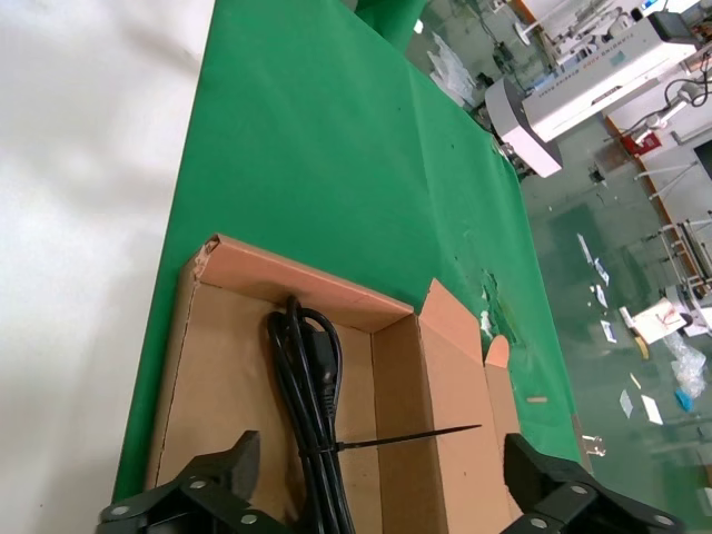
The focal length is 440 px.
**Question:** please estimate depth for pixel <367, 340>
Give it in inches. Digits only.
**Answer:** 14.8

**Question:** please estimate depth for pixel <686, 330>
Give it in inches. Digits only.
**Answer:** 166.5

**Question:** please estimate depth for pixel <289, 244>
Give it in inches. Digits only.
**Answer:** 14.2

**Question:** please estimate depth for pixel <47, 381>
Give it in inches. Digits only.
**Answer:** 8.1

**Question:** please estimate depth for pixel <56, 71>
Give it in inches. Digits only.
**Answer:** 10.5

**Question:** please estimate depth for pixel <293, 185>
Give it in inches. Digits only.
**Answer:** 15.3

